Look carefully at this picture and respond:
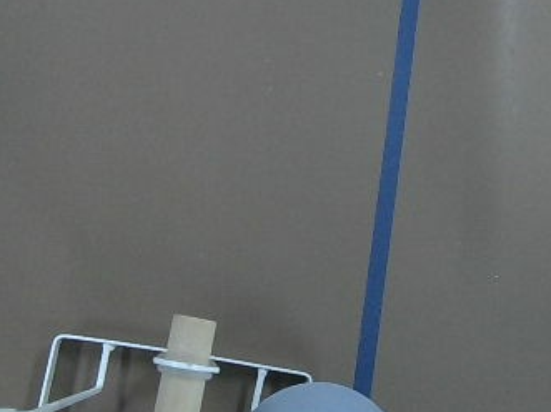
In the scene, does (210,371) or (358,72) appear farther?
(358,72)

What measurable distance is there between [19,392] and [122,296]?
0.226 feet

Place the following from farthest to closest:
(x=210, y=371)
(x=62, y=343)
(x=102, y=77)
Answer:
(x=102, y=77) → (x=62, y=343) → (x=210, y=371)

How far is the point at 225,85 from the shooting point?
0.431 m

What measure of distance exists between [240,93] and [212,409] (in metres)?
0.171

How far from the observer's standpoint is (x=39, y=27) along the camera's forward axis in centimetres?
42.6

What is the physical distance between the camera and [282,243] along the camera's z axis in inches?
16.47

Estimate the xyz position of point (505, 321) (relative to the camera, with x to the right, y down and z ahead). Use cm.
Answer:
(12.8, 6.5, 42.4)

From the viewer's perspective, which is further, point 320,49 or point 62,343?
point 320,49

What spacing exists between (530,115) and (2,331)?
1.028 feet

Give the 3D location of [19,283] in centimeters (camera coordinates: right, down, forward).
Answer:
(-13.1, 4.0, 40.2)

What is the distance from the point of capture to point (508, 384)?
419 millimetres

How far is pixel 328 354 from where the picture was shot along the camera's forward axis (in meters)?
0.411

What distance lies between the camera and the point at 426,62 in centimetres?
44.5

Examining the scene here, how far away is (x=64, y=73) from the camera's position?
42.3 centimetres

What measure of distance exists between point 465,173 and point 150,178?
0.577ft

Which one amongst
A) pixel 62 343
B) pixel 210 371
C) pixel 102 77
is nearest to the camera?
pixel 210 371

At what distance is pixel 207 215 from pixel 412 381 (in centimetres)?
14.3

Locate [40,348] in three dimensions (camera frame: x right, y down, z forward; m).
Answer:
(-0.119, 0.072, 0.398)

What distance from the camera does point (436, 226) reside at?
42.9 cm

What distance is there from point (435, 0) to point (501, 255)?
0.154m

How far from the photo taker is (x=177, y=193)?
417mm
